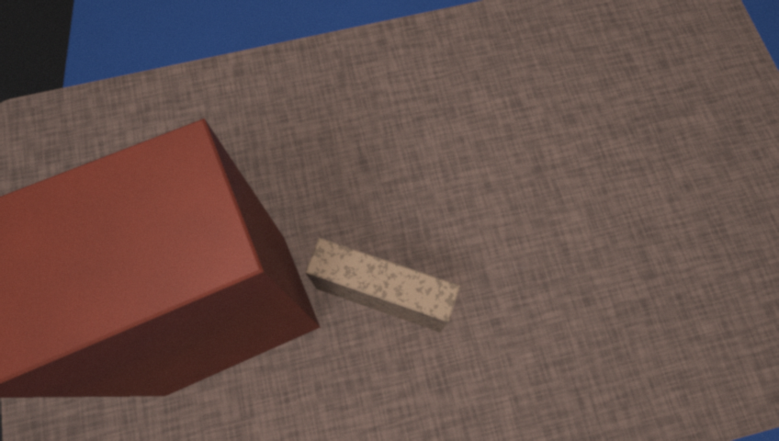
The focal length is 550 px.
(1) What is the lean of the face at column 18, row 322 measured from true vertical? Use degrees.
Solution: 90°.
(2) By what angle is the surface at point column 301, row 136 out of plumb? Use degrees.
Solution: 90°.
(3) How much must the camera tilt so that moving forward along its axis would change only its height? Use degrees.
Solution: 17°.
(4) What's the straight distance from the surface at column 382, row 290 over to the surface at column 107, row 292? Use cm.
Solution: 12 cm.
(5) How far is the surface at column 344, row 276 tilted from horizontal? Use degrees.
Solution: 0°.
